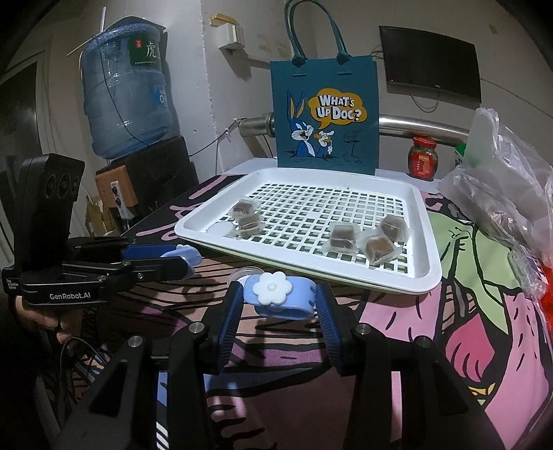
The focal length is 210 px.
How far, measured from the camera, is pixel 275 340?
0.527ft

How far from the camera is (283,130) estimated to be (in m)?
0.504

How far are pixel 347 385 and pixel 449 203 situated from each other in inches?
14.92

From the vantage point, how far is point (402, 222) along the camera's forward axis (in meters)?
0.229

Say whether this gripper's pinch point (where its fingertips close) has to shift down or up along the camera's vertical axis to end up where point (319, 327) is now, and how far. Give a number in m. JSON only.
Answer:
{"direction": "down", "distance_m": 0.045}

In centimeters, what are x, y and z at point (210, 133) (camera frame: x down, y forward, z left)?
(-29.2, 56.0, 19.9)

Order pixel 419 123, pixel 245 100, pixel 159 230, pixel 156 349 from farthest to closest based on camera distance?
pixel 245 100 > pixel 419 123 > pixel 159 230 > pixel 156 349

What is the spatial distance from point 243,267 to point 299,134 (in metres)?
0.396

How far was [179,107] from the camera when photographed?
21.51 inches

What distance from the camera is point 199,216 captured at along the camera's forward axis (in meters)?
0.299

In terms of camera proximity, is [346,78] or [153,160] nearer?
[346,78]

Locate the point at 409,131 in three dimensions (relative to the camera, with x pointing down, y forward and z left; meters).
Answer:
(-0.266, 0.437, -0.349)

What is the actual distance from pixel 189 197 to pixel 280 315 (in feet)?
1.301

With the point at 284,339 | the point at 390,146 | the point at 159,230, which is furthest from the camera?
the point at 390,146

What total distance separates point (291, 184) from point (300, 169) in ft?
0.115

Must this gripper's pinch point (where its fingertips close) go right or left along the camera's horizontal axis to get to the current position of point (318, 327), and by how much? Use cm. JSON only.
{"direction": "right", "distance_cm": 3.4}

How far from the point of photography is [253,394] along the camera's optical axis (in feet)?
0.393

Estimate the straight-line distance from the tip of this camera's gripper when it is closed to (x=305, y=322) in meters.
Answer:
0.066

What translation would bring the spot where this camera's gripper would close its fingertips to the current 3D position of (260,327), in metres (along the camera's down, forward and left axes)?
(0.047, 0.044, 0.017)

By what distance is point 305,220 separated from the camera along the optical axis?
295 mm

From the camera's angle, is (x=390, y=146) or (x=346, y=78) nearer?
(x=346, y=78)

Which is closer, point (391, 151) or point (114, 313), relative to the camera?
point (114, 313)

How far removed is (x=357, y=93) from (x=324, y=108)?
91 mm

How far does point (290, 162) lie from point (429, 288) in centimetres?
47.3

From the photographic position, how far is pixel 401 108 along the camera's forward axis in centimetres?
114.2

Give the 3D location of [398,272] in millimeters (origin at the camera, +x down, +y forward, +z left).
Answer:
(42, 191, -124)

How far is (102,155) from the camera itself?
1.347 ft
